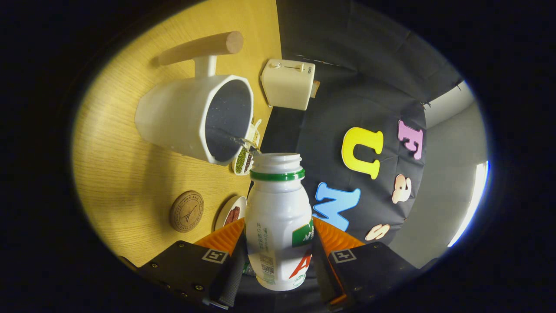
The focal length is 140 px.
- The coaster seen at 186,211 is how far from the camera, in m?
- The distance between the lens and the coaster seen at 186,211 is 0.192 m.
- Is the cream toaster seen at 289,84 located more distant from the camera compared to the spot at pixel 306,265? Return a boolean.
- True
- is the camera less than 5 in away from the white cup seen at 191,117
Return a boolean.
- True
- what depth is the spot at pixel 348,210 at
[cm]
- The spot at pixel 348,210 lies at roughly 74.0 cm from the camera.
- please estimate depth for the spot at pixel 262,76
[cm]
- The spot at pixel 262,76 lies at roughly 38.6 cm from the camera.
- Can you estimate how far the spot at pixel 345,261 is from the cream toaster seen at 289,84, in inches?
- The vector from the cream toaster seen at 289,84 to the spot at pixel 345,261 has a length of 19.1 in.
